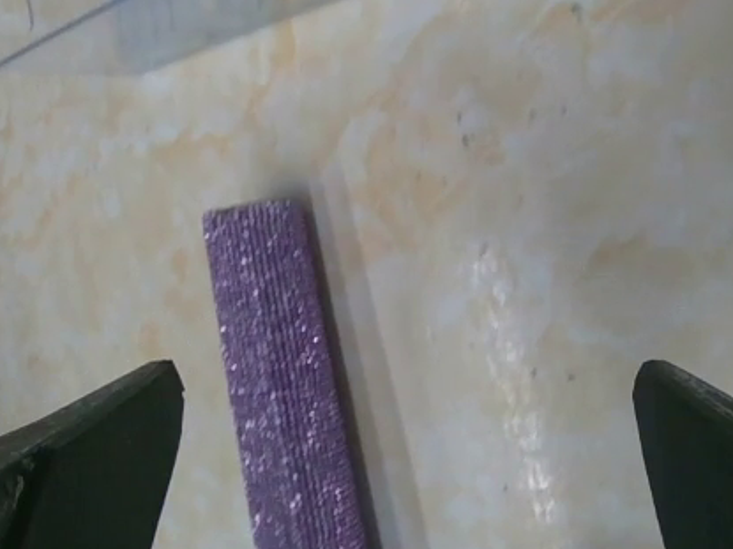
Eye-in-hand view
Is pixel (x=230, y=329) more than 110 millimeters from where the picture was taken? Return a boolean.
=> true
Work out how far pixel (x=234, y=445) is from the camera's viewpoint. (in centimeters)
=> 34.0 centimeters
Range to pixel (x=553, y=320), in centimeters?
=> 23.1 centimeters
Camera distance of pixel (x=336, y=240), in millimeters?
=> 284 millimeters
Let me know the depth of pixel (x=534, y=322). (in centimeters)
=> 23.6 centimeters
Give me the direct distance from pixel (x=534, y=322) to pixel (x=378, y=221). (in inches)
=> 2.7 inches
